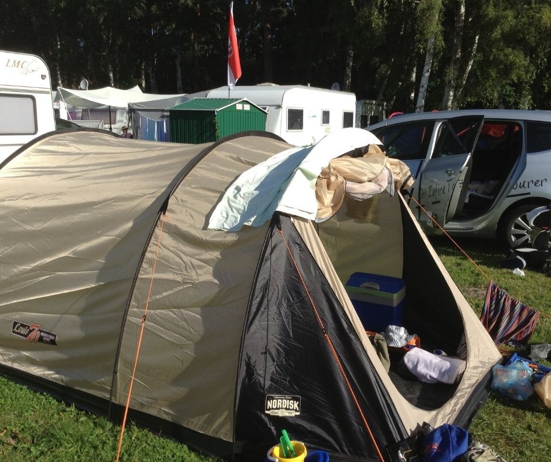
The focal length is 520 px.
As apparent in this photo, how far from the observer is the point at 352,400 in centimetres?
291

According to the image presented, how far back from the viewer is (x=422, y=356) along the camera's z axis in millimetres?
3814

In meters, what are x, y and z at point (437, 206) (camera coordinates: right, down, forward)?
(2.06, -0.31, 6.68)

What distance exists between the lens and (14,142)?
7402mm

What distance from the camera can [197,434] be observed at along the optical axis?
3117mm

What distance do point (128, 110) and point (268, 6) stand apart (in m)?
12.4

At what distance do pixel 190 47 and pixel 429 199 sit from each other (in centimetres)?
2582

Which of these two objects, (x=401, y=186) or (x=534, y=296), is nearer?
(x=401, y=186)

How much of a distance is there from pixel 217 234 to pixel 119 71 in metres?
29.5

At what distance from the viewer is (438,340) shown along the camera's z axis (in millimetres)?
4422

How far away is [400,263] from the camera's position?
4.86 m

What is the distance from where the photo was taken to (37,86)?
7.83 meters

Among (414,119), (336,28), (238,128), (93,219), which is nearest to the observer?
(93,219)

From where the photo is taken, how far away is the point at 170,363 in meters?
3.20

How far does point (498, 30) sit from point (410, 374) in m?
12.3

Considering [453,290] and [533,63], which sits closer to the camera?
[453,290]

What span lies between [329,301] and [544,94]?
790 inches

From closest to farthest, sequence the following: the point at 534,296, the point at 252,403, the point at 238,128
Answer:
1. the point at 252,403
2. the point at 534,296
3. the point at 238,128

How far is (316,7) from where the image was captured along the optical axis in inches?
963

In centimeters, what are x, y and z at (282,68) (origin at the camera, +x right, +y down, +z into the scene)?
(39, -927, 2998)

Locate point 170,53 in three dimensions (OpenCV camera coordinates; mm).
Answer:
(-5913, -9997, 29469)

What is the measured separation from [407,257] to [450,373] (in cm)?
137
